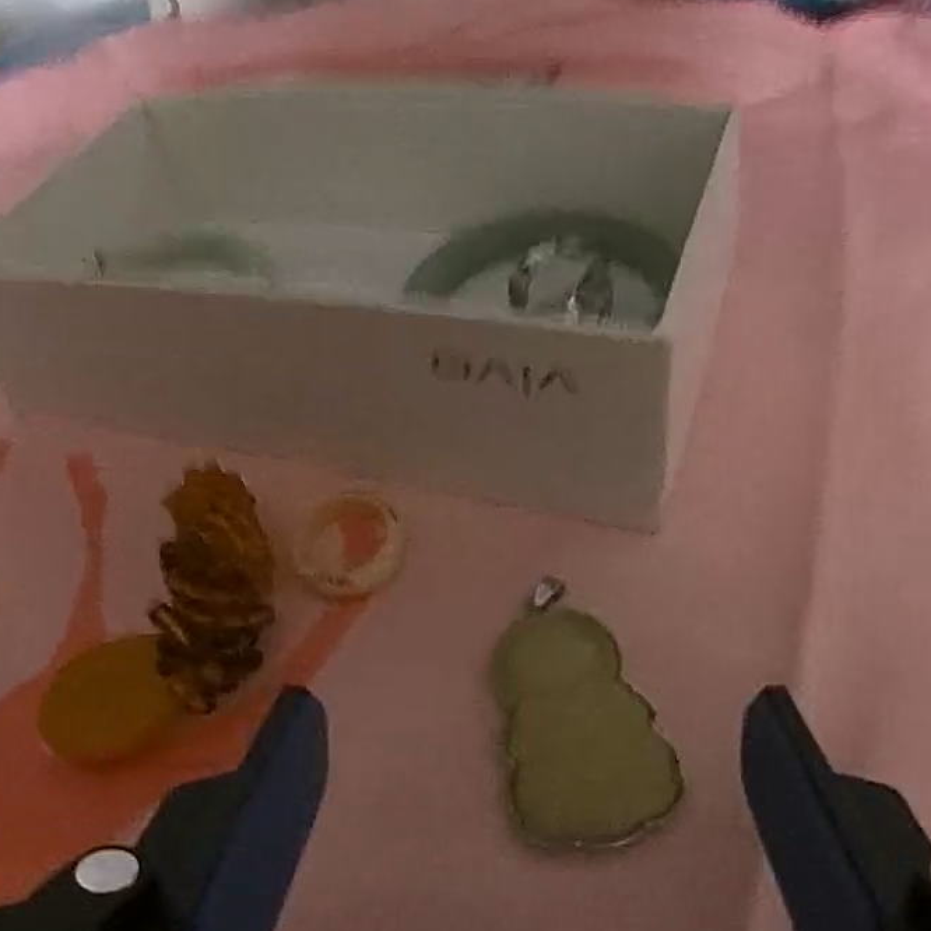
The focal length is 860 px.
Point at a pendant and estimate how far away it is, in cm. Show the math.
Location: (579, 740)
Edges: (498, 756), (634, 687)
Size in pixels = √((634 - 498)² + (756 - 687)²) = 153 px
Actual size ≈ 2.5 cm
Distance = focal length · actual size / size in pixels = 860 · 2.5 / 153 = 14.1 cm
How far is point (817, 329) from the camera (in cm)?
19.7
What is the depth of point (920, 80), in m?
0.267
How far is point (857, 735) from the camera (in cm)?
13.1
